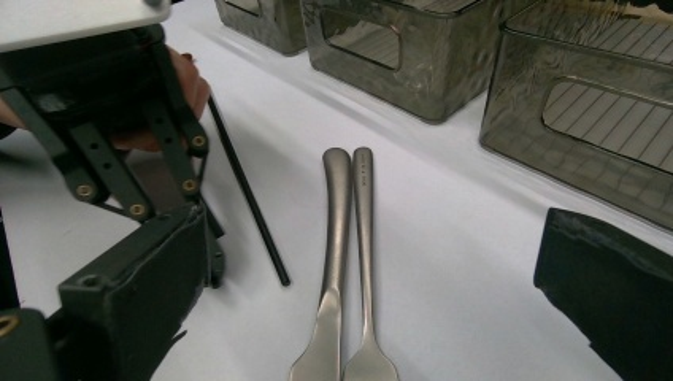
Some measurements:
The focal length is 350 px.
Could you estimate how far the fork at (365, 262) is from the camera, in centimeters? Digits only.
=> 17
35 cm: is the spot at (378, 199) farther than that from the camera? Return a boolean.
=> False
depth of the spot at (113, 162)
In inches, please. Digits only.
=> 6
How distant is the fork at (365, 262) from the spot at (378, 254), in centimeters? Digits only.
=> 1
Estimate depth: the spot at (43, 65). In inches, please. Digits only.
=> 6
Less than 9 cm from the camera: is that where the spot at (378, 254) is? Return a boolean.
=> False
